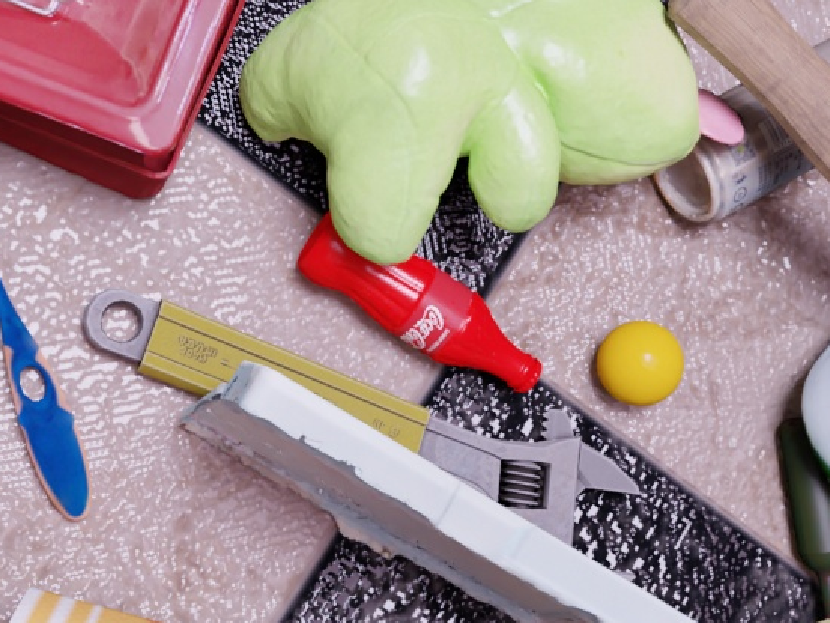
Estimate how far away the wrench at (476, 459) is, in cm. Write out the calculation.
Edge pixels: (112, 291), (631, 494)
Real size parallel to the image plane: about 24.6 cm
Apparent size = sqrt((631 - 112)^2 + (494 - 291)^2) = 557 px
Focal length: about 1380 px
Distance from the camera = focal length * real size / apparent size = 1380 * 24.6 / 557 = 60.9 cm
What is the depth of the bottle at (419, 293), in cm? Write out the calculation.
Edge pixels: (311, 233), (539, 380)
Real size parallel to the image plane: about 12.0 cm
Apparent size = sqrt((539 - 311)^2 + (380 - 233)^2) = 271 px
Distance from the camera = focal length * real size / apparent size = 1380 * 12.0 / 271 = 61.1 cm
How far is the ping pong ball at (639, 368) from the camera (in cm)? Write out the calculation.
Edge pixels: (594, 363), (684, 363)
Real size parallel to the image plane: about 4.2 cm
Apparent size = 684 - 594 = 90 px
Distance from the camera = focal length * real size / apparent size = 1380 * 4.2 / 90 = 64.4 cm
